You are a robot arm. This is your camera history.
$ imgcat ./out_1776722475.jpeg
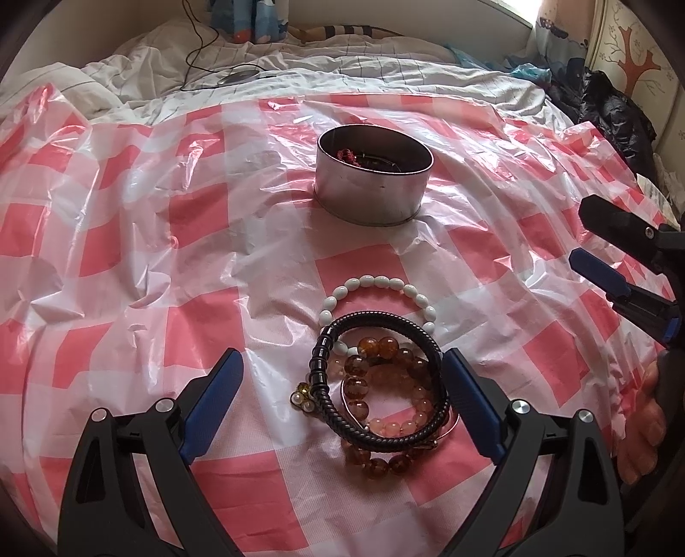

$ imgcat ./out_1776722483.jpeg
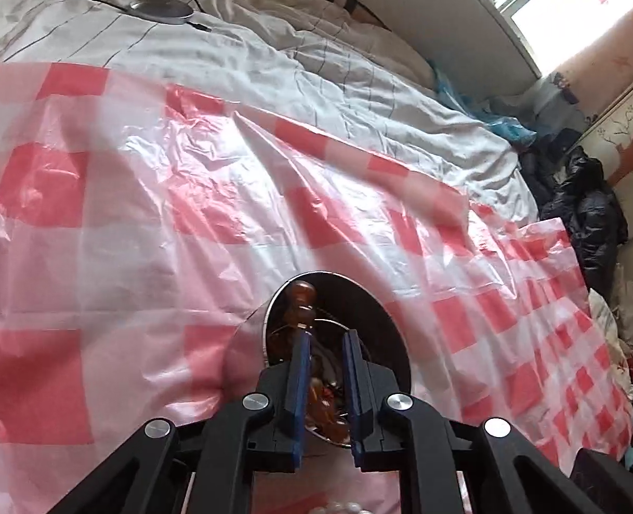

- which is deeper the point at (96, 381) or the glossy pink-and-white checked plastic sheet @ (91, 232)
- The glossy pink-and-white checked plastic sheet @ (91, 232)
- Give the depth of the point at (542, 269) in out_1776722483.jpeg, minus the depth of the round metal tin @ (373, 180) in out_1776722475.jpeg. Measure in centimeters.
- 45.2 cm
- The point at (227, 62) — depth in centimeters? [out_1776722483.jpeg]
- 33.5 cm
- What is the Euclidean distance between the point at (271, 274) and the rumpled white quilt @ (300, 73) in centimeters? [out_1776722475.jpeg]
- 53.5 cm
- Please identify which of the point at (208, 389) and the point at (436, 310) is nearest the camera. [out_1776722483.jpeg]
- The point at (208, 389)
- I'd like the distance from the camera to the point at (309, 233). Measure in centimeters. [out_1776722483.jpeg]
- 25.3 cm
